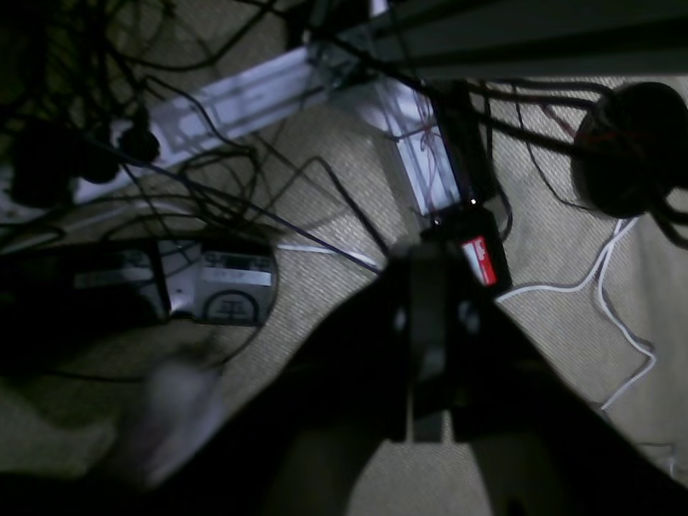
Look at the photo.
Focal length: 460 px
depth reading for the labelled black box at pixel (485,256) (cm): 62.0
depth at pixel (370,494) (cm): 86.1
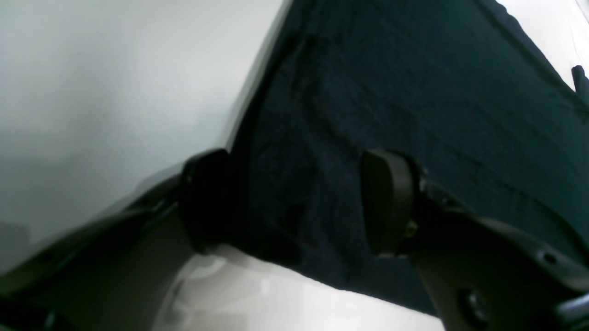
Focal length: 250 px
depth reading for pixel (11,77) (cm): 9.4
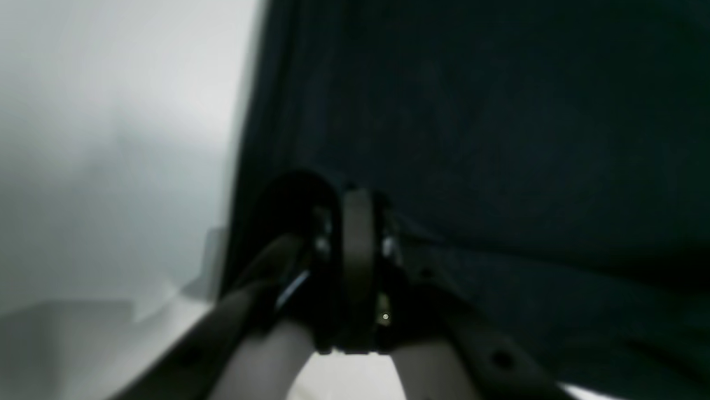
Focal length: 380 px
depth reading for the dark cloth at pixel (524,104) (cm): 20.8
